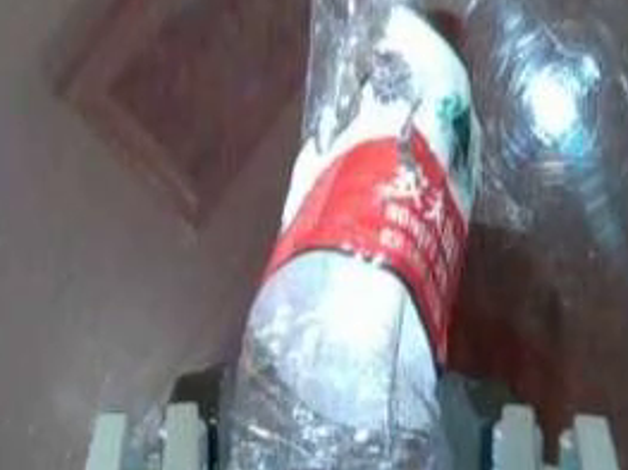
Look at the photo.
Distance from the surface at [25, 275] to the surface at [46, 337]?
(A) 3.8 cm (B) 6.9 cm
A
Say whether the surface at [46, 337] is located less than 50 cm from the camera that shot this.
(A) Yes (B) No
A
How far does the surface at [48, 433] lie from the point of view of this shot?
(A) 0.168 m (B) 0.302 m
B
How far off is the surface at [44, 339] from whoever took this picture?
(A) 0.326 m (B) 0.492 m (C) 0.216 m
A
